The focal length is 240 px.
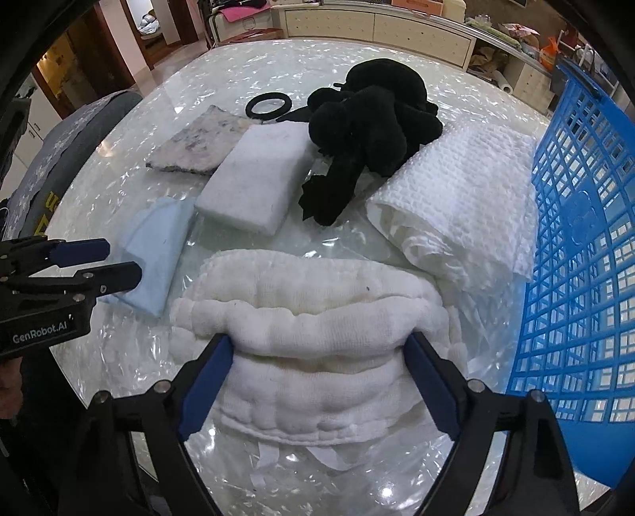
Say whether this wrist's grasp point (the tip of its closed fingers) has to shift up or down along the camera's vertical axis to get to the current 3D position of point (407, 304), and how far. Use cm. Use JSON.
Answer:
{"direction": "up", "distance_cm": 2.3}

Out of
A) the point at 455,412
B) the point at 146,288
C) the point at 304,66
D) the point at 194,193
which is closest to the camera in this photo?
the point at 455,412

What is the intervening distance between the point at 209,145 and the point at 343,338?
16.4 cm

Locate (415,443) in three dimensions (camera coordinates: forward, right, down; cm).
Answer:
(8.2, 4.4, 7.7)

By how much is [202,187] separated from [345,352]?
13.0cm

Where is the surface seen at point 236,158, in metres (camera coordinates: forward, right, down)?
(0.143, -0.054, -0.074)

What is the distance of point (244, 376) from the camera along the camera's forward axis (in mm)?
90

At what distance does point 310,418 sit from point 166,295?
0.318ft

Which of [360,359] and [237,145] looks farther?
[237,145]

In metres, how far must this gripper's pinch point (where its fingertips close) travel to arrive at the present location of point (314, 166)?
0.102

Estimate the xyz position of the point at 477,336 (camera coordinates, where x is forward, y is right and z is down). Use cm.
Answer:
(9.6, 7.7, 3.2)

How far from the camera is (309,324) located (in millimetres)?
89

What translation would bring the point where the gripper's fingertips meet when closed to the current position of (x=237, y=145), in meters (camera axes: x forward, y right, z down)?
(0.020, -0.058, -0.125)

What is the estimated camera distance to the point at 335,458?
82 millimetres

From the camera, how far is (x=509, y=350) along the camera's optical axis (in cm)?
9.1

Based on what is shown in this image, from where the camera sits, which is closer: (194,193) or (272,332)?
(272,332)

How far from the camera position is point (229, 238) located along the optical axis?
125mm

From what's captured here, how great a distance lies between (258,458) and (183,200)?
15.2 centimetres

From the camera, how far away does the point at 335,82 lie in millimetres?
179

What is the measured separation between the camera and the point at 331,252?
0.383ft

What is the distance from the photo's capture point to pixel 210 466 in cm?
8.0

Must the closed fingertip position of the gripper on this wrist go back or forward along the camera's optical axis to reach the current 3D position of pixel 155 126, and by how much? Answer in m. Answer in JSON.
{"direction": "forward", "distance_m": 0.050}

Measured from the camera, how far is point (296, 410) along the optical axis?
84 mm

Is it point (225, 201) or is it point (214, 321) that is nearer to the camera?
point (214, 321)

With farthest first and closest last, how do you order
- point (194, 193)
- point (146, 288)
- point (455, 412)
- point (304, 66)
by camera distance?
1. point (304, 66)
2. point (194, 193)
3. point (146, 288)
4. point (455, 412)

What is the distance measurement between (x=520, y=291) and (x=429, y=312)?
0.223 feet

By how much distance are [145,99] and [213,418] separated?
40.5 cm
